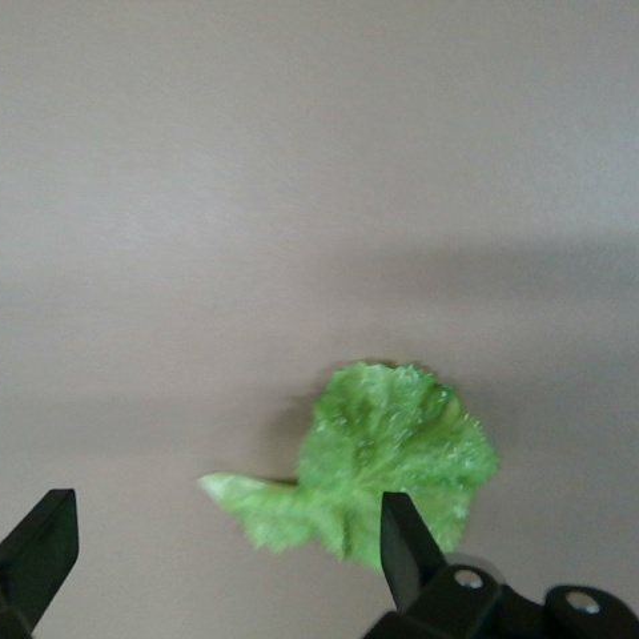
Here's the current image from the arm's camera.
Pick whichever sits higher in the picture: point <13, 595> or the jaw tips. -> the jaw tips
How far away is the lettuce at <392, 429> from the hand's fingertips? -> 15.5 cm
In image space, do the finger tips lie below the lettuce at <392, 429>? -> yes
